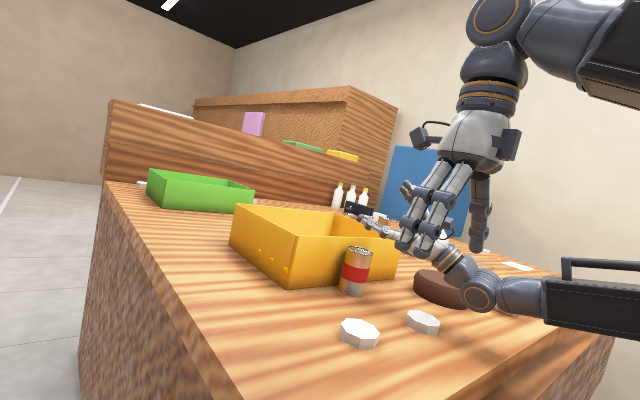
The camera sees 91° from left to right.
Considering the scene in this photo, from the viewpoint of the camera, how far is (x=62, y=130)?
5115 millimetres

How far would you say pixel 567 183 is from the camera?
212.4cm

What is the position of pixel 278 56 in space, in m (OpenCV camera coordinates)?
(-0.688, -2.378, 5.204)

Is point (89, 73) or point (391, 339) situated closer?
point (391, 339)

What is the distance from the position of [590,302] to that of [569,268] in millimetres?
56

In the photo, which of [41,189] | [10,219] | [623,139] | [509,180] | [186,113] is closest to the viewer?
[623,139]

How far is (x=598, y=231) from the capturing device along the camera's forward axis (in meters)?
1.981

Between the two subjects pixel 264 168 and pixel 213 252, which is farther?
pixel 264 168

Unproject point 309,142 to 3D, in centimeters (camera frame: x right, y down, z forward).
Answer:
(-10.4, -56.7, 309.9)

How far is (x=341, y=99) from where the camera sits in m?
2.732

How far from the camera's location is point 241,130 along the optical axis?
427.3 cm

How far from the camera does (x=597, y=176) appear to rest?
2.011 meters

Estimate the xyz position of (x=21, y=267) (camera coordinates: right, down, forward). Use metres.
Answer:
(-2.126, 0.481, 2.237)

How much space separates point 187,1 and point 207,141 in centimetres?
432.2

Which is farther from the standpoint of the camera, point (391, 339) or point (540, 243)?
point (540, 243)

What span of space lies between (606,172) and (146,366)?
2593mm

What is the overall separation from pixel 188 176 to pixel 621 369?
2.643 meters

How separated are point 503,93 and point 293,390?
1.320ft

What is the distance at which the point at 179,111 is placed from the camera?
614.1cm

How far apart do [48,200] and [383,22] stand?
4.656m

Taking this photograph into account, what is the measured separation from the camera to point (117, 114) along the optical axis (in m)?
1.446

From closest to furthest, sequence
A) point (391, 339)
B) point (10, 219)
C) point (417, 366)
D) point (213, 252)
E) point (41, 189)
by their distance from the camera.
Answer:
point (417, 366) < point (391, 339) < point (213, 252) < point (10, 219) < point (41, 189)

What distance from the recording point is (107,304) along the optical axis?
3.422 feet
